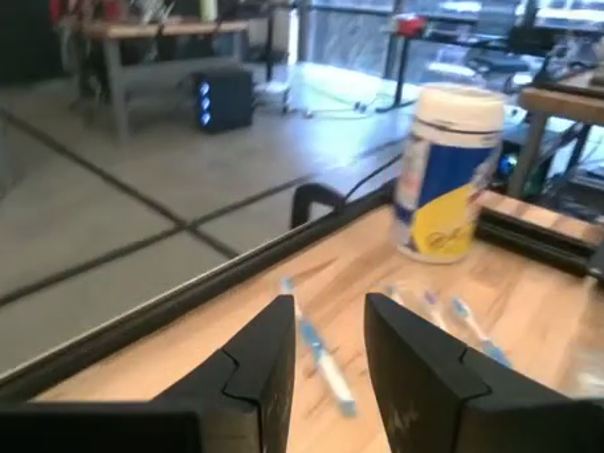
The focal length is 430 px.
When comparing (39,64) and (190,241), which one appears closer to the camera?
(190,241)

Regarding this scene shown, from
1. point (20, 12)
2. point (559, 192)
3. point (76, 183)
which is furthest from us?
point (20, 12)

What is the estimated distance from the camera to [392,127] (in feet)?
13.458

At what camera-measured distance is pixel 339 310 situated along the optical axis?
1.561 ft

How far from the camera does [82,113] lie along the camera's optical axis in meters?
4.011

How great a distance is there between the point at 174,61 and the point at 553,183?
2922mm

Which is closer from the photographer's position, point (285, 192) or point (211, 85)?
point (285, 192)

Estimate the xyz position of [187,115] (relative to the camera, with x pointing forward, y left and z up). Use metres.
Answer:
(4.094, 1.099, 1.059)

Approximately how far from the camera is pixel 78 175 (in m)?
2.891

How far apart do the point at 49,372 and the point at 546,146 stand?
2525mm

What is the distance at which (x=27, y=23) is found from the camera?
3.781 metres

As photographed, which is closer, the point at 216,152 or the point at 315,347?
the point at 315,347

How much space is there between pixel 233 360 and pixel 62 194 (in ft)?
9.795

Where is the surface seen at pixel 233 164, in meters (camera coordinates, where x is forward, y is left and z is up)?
(3.167, 0.505, 0.454)

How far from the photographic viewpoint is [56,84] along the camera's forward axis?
4.269 metres

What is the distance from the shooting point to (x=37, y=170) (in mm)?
2917

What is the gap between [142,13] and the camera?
3281 millimetres

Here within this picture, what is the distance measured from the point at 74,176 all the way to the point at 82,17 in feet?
4.511

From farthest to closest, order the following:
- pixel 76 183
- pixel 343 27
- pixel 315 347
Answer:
pixel 343 27, pixel 76 183, pixel 315 347

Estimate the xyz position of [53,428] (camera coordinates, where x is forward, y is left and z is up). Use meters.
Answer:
(0.035, 0.020, -0.017)

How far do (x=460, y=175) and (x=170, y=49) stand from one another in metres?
3.523

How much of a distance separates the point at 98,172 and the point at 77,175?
13.6 centimetres

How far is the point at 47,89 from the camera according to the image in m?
4.348
